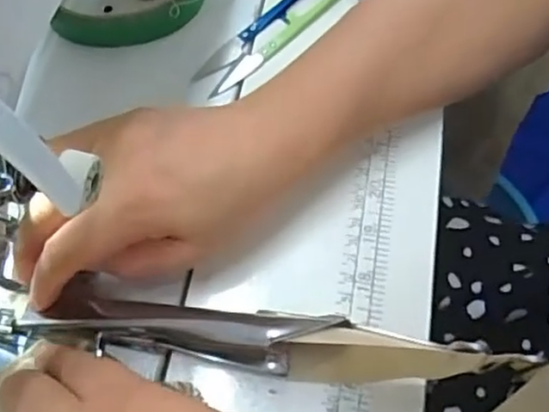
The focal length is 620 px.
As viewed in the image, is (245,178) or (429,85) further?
(429,85)

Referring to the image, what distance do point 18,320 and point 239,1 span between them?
23.4cm

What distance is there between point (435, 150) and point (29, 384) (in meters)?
0.23

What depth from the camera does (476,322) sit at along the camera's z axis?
47.2 cm

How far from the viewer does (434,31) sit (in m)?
0.31

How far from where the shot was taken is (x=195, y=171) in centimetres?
27.9

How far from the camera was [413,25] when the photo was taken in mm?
314

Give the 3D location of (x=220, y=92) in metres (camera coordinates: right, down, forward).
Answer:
(-0.033, -0.070, 0.371)

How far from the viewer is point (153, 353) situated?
31.4 cm

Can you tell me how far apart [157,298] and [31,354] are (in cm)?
6.4

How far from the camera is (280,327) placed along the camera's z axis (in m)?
0.28

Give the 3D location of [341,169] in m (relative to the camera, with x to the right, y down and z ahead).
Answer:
(0.036, -0.021, 0.338)

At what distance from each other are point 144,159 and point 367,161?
0.14 metres

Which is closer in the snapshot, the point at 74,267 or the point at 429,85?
the point at 74,267

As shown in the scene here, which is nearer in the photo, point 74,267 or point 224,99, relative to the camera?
point 74,267

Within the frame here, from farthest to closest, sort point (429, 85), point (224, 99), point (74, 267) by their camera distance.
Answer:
point (224, 99), point (429, 85), point (74, 267)

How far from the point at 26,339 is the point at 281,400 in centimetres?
12.8

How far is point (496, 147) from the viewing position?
0.63m

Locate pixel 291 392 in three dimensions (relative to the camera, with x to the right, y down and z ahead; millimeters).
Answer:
(7, 84, 305)

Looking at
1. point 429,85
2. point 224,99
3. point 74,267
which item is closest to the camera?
point 74,267

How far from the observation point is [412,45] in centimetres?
31.3

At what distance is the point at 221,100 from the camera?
1.213 feet

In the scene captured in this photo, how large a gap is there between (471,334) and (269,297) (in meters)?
0.21
